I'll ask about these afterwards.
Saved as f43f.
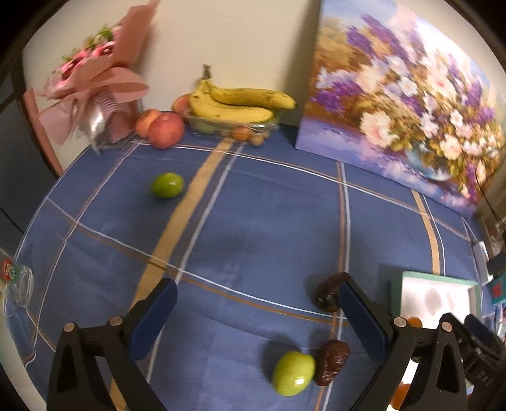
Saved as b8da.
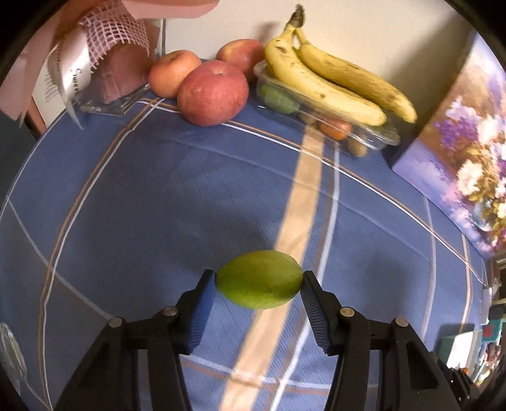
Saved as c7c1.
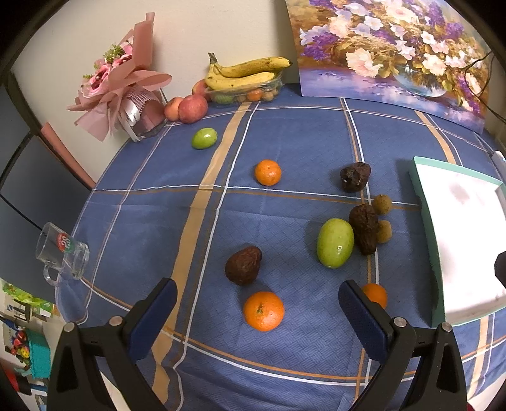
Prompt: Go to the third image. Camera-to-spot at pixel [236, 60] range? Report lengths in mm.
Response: 378

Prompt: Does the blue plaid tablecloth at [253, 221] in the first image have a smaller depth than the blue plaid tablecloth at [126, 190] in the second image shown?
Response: Nope

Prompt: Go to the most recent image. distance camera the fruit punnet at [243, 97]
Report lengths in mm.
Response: 395

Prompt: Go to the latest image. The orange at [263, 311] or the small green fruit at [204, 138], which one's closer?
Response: orange

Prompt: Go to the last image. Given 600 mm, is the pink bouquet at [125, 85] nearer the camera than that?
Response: Yep

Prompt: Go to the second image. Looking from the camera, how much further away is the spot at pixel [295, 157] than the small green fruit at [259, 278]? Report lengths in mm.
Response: 97

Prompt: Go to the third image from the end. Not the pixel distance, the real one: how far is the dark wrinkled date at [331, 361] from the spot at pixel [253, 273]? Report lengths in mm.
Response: 134

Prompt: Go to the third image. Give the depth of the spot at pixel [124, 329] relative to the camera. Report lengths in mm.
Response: 56

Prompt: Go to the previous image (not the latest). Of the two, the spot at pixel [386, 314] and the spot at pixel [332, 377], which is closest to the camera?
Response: spot at pixel [332, 377]

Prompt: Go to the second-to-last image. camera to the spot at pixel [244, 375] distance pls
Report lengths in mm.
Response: 115

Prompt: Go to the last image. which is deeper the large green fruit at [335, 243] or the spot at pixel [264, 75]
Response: spot at pixel [264, 75]

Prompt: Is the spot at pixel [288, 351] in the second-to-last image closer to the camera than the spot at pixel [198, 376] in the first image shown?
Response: Yep

